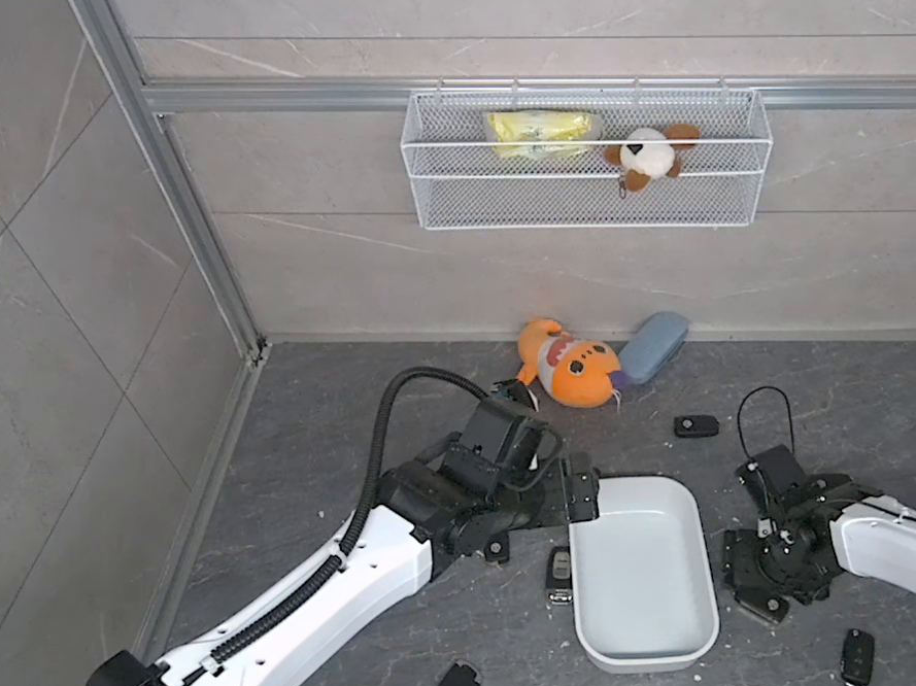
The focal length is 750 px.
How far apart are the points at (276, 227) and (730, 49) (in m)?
0.68
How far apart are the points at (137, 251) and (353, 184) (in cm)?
28.9
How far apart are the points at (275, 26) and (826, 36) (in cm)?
65.4
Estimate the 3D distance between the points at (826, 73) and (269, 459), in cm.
91.5
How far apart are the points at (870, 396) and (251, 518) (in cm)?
92.5
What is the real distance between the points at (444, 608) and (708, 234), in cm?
64.6
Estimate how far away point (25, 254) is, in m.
0.77
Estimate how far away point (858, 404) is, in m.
1.15
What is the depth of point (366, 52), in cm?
90.9
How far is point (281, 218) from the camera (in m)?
1.10
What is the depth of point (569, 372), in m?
1.07
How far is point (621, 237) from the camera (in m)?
1.12
